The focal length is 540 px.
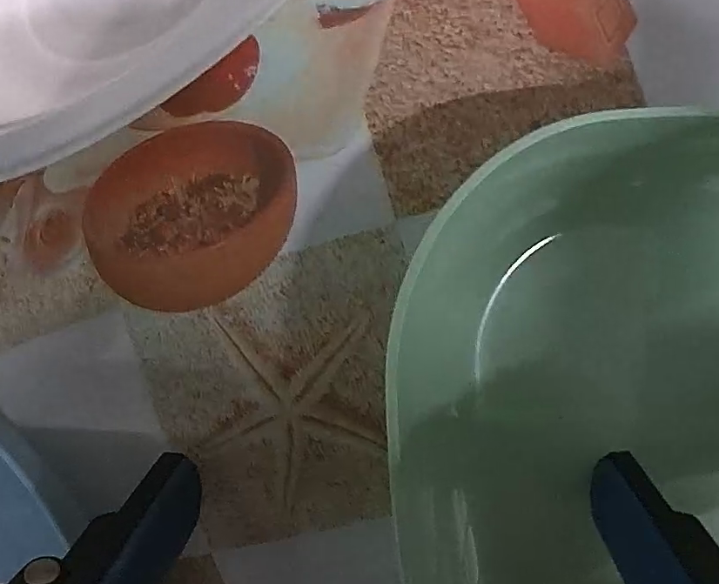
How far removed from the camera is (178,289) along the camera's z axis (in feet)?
0.331

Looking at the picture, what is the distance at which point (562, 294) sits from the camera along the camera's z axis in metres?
0.099

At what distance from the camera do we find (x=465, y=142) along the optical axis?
0.098 m

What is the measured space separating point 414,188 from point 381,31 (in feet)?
0.108

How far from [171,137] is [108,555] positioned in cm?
7.8

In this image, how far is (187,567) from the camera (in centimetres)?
10.4

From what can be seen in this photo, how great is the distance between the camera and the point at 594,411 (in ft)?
0.328

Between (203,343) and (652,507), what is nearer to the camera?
(652,507)

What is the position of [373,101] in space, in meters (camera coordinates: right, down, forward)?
(0.002, -0.036, 0.098)

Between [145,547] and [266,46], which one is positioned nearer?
[145,547]

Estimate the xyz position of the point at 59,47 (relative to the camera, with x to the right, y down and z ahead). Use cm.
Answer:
(-6.9, -5.6, 10.0)

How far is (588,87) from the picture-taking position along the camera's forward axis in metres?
0.096

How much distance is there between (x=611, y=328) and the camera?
99 mm

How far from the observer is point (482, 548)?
0.335 feet

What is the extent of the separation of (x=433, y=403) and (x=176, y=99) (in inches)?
3.09

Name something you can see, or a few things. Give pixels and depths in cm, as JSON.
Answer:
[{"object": "green square plate", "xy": [652, 331], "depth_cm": 9.9}]

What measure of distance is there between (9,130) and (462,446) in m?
0.120
